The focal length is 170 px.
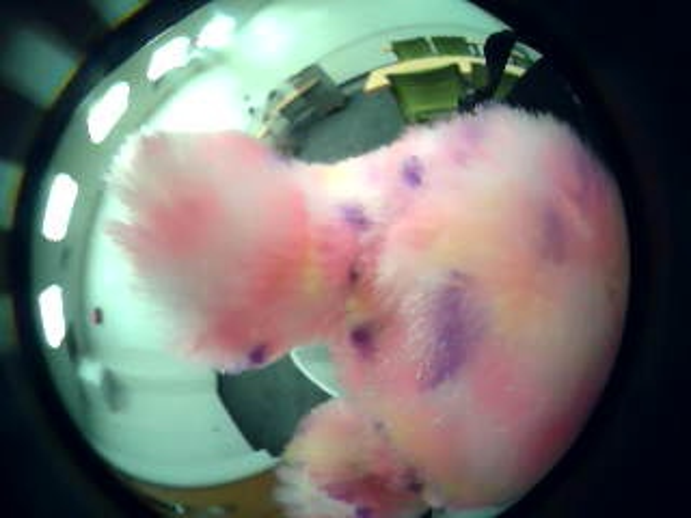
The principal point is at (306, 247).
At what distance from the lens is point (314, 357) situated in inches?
13.63
